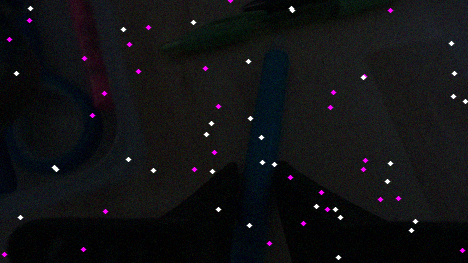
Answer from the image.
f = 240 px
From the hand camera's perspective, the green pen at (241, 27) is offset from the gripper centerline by 2.6 inches up.
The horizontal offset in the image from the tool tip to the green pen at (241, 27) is 0.3 inches left.
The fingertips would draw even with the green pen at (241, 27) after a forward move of 1.1 inches.
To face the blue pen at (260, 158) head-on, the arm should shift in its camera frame up.
